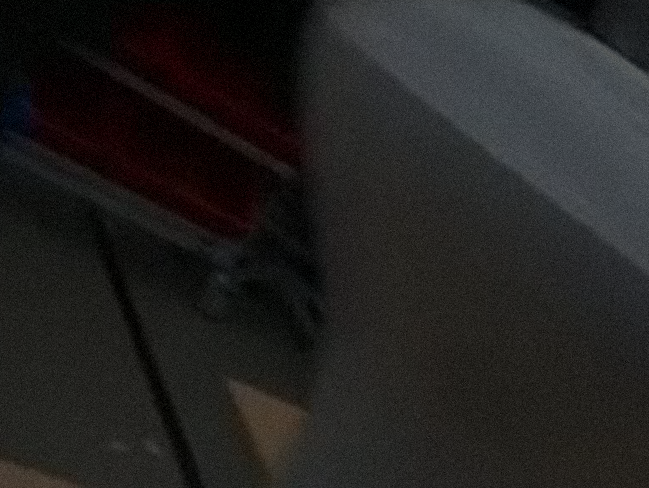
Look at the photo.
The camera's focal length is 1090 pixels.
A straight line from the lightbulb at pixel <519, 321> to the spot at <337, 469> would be 39 mm long.
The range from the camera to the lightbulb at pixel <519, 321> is 124 mm.
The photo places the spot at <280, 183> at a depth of 3718 mm.
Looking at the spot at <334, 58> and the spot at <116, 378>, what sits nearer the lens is the spot at <334, 58>.
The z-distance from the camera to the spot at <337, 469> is 148 mm.
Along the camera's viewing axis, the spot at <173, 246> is 3959 mm out.
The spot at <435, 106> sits 126 mm from the camera.
